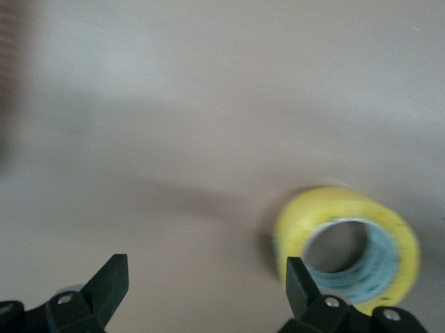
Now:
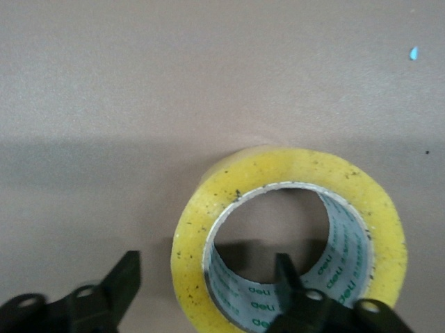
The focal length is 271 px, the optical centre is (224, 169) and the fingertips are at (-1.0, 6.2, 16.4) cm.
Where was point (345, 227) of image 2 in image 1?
[381, 250]
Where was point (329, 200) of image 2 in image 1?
[376, 232]
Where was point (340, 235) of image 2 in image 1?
[376, 254]
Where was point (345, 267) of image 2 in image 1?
[374, 273]
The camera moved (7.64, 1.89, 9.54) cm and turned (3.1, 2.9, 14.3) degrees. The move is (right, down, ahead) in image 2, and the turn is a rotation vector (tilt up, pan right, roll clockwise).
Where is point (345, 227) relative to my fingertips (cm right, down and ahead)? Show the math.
Match in image 1: (381, 250)
Lens distortion: small
With the camera's turn undone = (381, 250) rotated by (-3.1, -2.9, -14.3) degrees = (382, 224)
Shift in x = 382 - 345 = 37 px
Pixels from centre = 382 - 224 = 158 px
Depth = (focal length * move right - pixels from centre * move ahead) / shift = (271 * 7.64 - 158 * 9.54) / 37 = (2070.44 - 1507.32) / 37 = 563.12 / 37 = 15.2 cm
Right of the camera = (x - centre x) * depth / focal length = (345 - 224) * 15.2 / 271 = 6.8 cm
Down from the camera = (y - centre y) * depth / focal length = (227 - 169) * 15.2 / 271 = 3.3 cm
Offset = (right, down, depth) - fingertips = (6.8, 3.3, 15.2) - (-1.0, 6.2, 16.4) = (7.8, -2.9, -1.2) cm
Would the fingertips close on that exact spot? no
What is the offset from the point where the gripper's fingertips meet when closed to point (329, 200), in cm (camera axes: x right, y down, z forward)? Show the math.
Match in image 1: (376, 232)
Lens distortion: too large to triangulate
Depth by eye ≈ 14.8 cm
Right of the camera = (x - centre x) * depth / focal length = (329 - 224) * 14.8 / 271 = 5.7 cm
Down from the camera = (y - centre y) * depth / focal length = (200 - 169) * 14.8 / 271 = 1.7 cm
Offset = (right, down, depth) - fingertips = (5.7, 1.7, 14.8) - (-1.0, 6.2, 16.4) = (6.7, -4.5, -1.6) cm
Would the fingertips close on that exact spot? no
